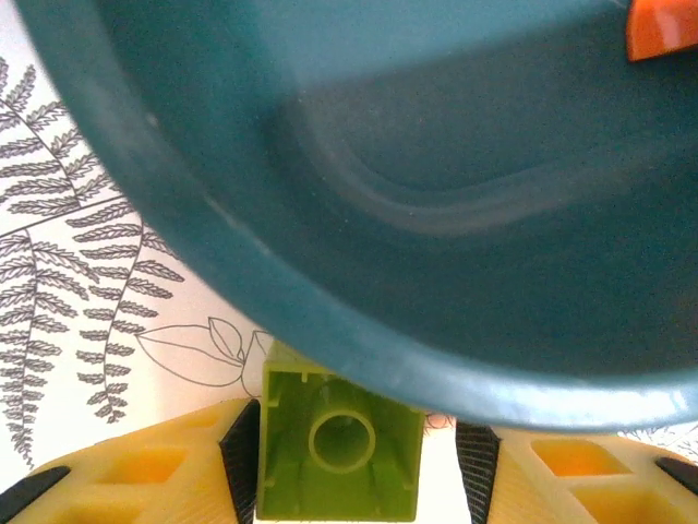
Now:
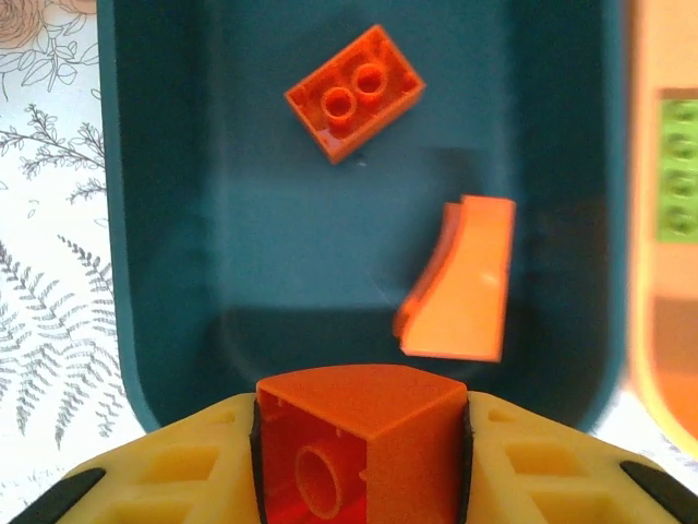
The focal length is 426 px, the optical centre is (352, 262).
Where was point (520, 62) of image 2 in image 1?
out of view
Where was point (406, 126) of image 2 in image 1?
out of view
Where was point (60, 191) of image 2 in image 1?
out of view
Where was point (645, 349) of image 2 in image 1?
out of view
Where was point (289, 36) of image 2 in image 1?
out of view
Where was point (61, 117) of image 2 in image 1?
out of view
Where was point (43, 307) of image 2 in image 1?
out of view
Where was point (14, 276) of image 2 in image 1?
out of view
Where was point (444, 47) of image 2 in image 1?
out of view
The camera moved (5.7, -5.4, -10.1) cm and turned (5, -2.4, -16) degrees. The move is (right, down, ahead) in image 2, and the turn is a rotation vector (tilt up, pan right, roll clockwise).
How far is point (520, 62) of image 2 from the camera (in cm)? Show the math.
In image 1: out of view, so can't triangulate
Depth ≈ 18.3 cm
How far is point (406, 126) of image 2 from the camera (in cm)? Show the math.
In image 1: out of view, so can't triangulate
Depth ≈ 19.4 cm
